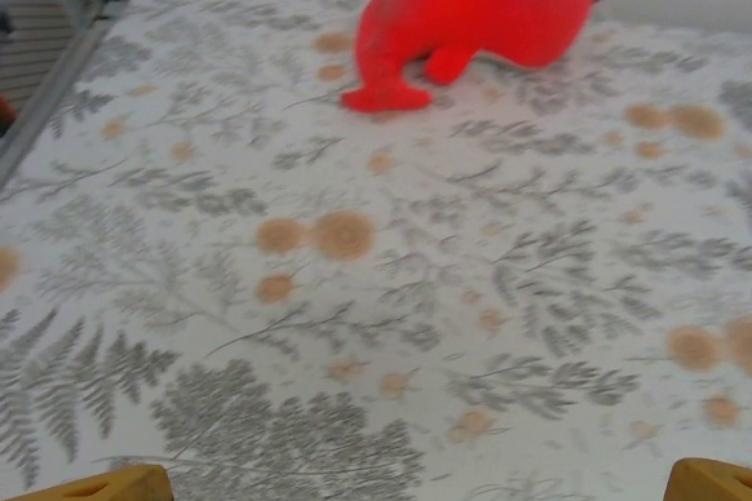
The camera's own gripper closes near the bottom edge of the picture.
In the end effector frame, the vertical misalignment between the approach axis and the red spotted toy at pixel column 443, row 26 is 3.7 inches up.
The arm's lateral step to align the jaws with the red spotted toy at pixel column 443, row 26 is 0.8 inches to the right.
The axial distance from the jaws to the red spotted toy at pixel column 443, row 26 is 13.9 inches.
